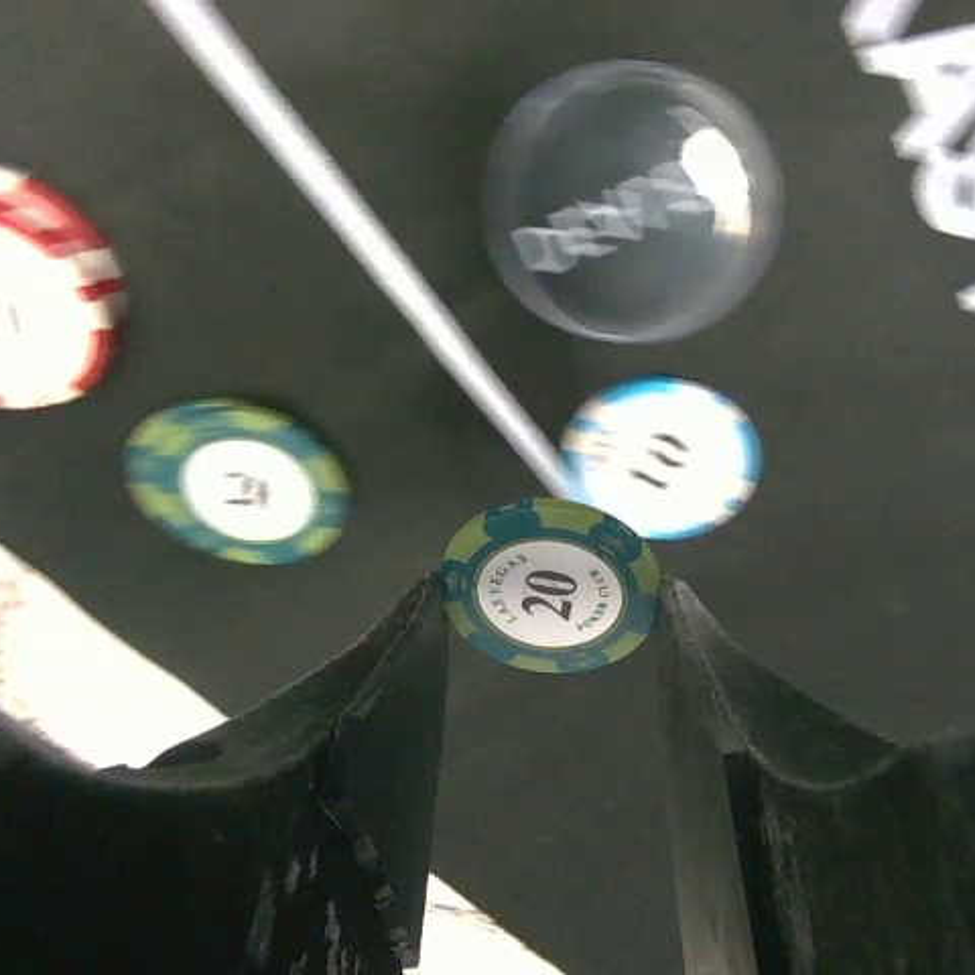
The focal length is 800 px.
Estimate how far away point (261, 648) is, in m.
0.209
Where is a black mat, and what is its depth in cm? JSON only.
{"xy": [892, 673], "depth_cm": 21.8}
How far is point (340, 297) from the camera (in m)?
0.158
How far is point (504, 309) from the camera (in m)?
0.160
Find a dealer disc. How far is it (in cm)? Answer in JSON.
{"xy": [630, 202], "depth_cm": 14.8}
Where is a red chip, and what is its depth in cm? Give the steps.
Pixel: (7, 285)
Edge pixels: (31, 177), (31, 407)
Apparent span = 407 - 177 = 230 px
True span ~ 4.4 cm
Depth = focal length * true span / apparent span = 800 * 4.4 / 230 = 15.3 cm
